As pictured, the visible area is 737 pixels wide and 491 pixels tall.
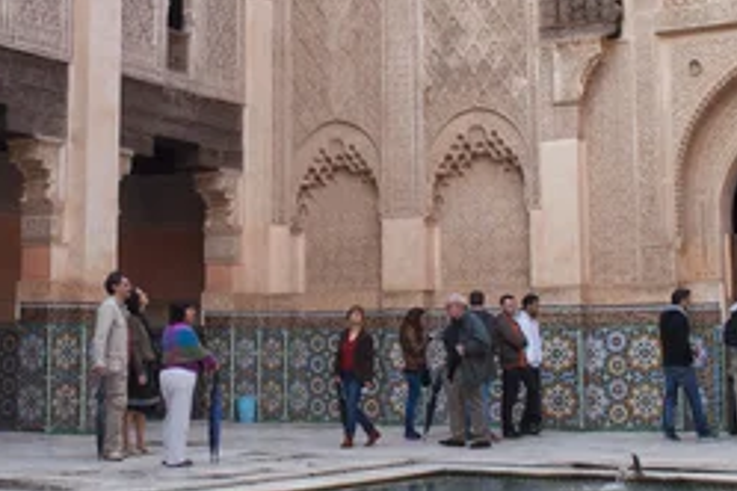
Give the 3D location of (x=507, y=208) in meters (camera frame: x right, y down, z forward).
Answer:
(1.09, -0.29, 11.73)

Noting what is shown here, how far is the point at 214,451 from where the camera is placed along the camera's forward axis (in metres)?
7.79

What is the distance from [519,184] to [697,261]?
1.48 m

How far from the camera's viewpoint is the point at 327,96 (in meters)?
12.6

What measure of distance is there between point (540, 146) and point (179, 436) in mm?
5212

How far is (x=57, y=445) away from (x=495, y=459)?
9.56 feet

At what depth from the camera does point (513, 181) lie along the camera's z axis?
1173 cm

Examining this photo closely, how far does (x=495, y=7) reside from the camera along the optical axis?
1184 cm

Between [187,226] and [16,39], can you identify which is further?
[187,226]

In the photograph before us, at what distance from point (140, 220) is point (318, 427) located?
366 cm

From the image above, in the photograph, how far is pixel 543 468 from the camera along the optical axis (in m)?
6.97

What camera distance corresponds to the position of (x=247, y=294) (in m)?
12.5

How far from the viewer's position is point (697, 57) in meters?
11.2

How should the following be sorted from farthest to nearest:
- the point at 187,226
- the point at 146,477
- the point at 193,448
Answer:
the point at 187,226 → the point at 193,448 → the point at 146,477

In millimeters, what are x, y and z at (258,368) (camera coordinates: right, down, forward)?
(-922, 1029, 12359)

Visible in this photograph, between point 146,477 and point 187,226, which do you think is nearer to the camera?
point 146,477

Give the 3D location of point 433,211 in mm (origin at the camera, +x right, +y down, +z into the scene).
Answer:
(523, -278, 12017)

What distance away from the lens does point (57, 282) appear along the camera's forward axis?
10404 millimetres

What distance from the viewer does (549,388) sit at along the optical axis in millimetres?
11311

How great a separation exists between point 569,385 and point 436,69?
2783 millimetres

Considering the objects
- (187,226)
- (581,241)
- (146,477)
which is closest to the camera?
(146,477)

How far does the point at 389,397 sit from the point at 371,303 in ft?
2.60
